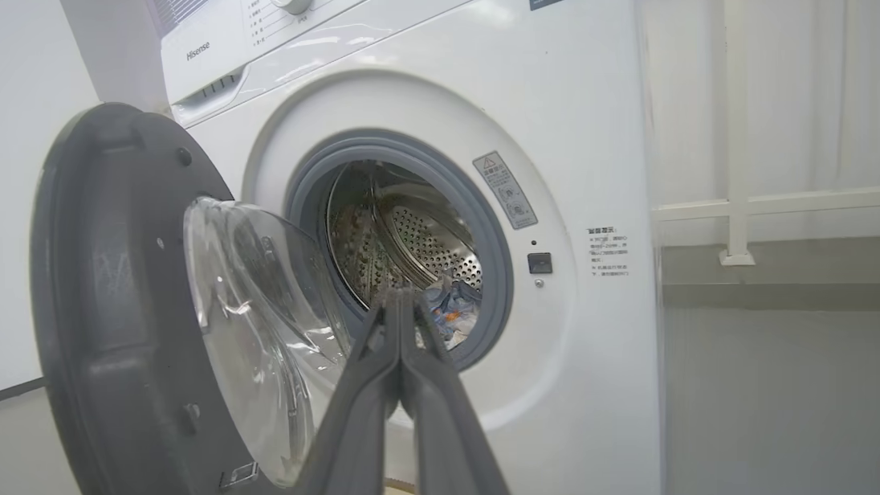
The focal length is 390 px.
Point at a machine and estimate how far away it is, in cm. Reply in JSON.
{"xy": [408, 104], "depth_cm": 38.5}
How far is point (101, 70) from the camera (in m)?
1.471
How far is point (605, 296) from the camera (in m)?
0.343
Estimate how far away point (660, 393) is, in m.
0.354
